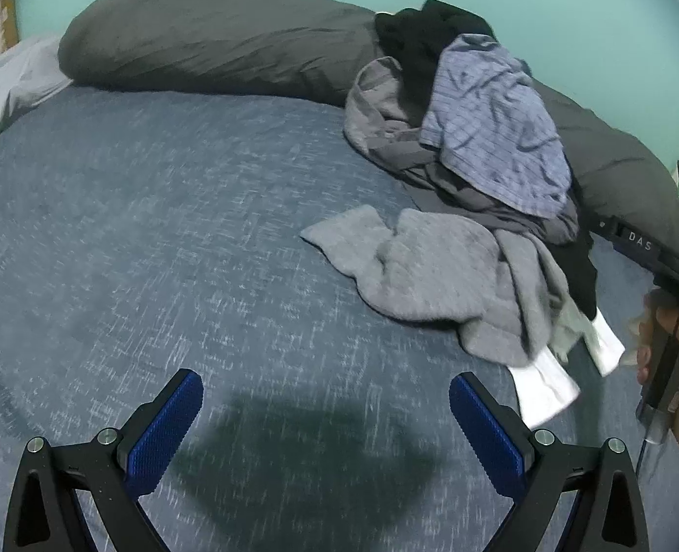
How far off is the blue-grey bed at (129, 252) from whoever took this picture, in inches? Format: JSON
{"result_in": 8.5}

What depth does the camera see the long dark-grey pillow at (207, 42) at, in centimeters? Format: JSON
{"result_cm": 34.3}

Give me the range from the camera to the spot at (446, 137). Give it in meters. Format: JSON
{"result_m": 0.324}

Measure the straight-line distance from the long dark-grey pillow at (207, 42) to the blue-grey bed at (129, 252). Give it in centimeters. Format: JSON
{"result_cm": 38.4}

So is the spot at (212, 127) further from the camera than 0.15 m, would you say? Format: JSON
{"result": true}

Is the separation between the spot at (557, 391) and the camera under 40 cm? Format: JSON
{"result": true}

